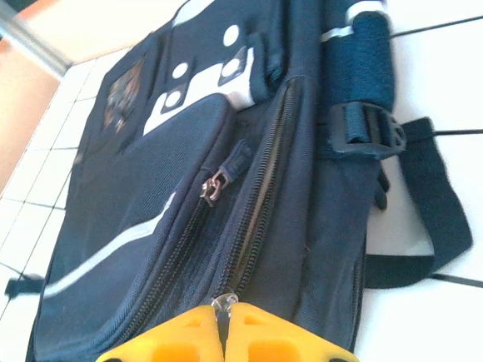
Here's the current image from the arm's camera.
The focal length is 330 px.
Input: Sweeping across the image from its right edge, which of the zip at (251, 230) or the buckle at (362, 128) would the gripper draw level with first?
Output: the buckle
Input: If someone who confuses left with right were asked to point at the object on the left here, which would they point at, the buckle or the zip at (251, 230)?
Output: the buckle
